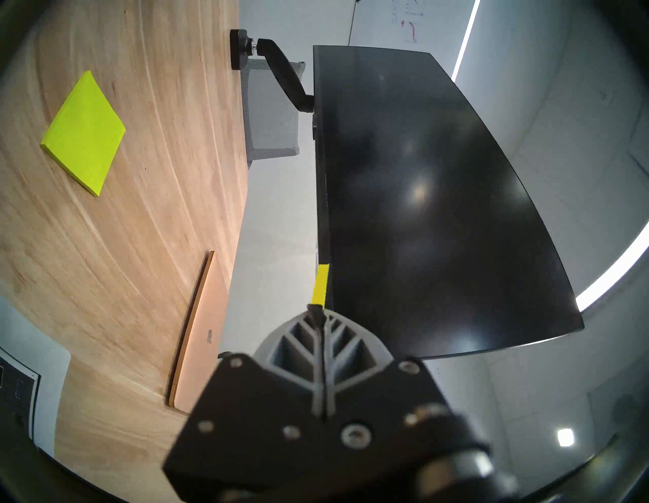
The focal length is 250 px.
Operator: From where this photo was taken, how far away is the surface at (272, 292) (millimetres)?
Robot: 2653
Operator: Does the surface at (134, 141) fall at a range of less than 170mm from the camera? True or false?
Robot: false
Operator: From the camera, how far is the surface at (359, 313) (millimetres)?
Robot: 268
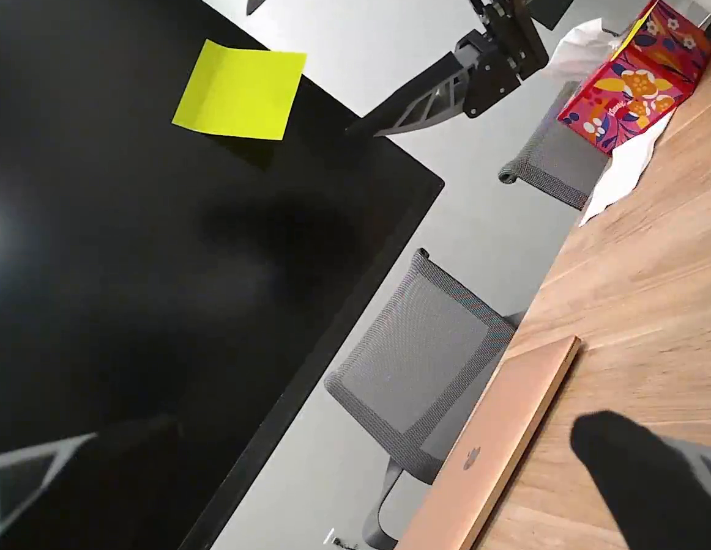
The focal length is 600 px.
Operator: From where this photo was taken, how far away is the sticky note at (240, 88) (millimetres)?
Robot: 404
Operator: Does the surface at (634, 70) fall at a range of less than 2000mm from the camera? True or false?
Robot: true
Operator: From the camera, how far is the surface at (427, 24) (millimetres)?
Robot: 1924
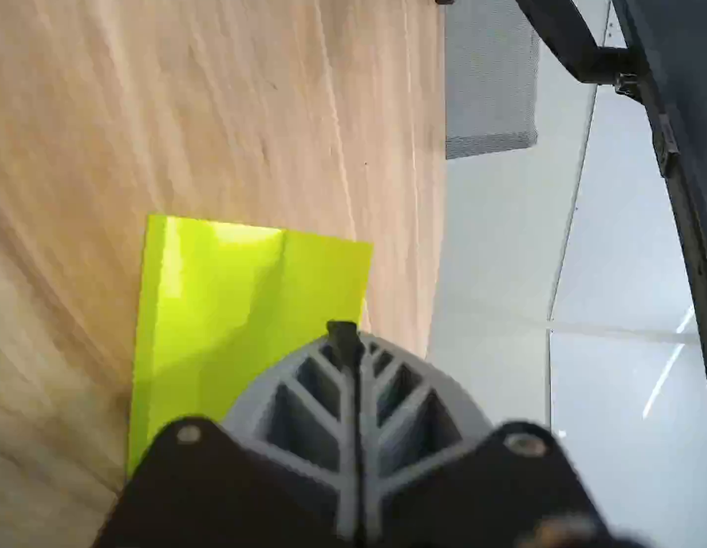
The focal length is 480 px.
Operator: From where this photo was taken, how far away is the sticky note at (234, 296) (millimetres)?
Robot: 130
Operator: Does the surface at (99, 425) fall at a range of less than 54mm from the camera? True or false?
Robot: false
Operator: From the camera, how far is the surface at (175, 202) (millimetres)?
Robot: 116
